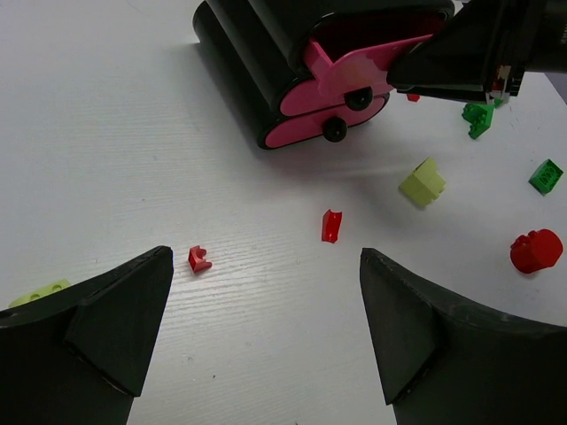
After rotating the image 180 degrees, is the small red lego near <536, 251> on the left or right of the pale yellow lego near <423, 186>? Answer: left
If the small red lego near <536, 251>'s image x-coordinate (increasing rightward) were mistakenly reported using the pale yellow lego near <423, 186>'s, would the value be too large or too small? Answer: too small
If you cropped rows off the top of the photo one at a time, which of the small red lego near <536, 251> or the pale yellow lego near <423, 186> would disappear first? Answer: the pale yellow lego
